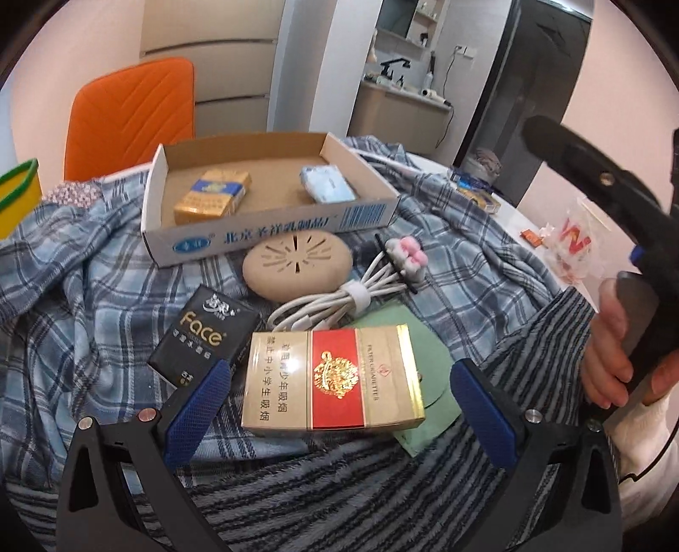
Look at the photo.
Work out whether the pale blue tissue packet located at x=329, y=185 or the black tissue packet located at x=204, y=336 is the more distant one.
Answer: the pale blue tissue packet
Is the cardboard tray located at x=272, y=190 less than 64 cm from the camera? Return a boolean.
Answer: true
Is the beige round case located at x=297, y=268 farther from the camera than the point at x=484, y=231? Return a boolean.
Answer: false
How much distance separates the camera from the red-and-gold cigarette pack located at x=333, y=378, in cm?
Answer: 12.3 cm
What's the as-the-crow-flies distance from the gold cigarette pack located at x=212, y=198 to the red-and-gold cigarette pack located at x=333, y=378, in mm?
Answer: 199 mm
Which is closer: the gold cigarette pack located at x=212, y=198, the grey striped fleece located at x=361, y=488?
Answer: the grey striped fleece
